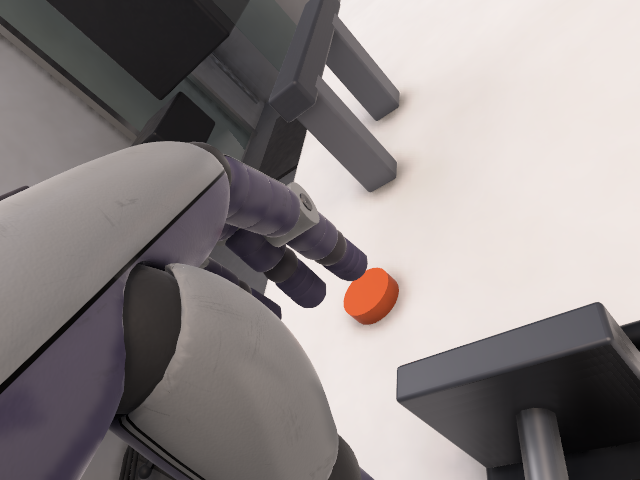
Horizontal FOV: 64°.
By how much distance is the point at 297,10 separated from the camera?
387.6cm

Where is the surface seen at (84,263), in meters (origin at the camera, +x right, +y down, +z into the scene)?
(-0.033, 0.003, 0.072)

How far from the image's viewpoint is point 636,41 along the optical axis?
0.554 metres

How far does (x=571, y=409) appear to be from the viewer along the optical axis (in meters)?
0.285

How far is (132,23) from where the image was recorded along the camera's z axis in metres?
2.607

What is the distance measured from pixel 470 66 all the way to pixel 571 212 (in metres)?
0.381

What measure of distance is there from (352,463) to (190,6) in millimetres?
2750

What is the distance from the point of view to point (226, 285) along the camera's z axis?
0.090m

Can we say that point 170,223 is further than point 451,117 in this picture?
No

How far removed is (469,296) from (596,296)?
117 millimetres

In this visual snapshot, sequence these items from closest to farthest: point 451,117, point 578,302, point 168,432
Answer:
point 168,432 → point 578,302 → point 451,117

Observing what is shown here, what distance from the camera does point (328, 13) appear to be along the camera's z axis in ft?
2.554

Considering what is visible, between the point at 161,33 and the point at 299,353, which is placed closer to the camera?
the point at 299,353

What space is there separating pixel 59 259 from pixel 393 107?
32.67 inches

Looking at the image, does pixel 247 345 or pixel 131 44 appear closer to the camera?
pixel 247 345

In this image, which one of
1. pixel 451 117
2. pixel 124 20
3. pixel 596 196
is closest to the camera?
pixel 596 196

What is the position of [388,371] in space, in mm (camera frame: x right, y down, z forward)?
(68, 130, 509)

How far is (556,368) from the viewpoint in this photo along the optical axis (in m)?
0.259

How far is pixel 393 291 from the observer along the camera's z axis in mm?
564

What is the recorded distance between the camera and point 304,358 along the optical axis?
0.097 meters

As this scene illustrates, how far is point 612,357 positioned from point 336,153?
1.645ft

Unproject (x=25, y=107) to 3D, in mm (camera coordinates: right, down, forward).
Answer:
(-1528, -688, 2673)

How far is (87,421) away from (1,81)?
3.134 metres
